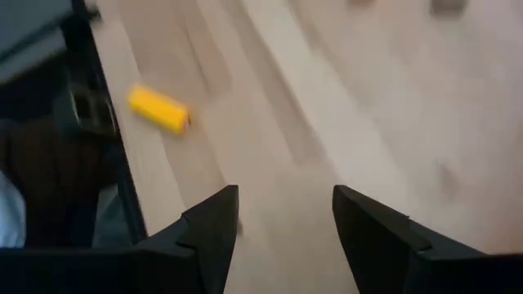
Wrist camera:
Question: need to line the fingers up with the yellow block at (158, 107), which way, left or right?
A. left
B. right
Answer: A.

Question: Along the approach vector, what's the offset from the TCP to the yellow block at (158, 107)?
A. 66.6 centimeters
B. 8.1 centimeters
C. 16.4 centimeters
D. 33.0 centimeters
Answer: C.

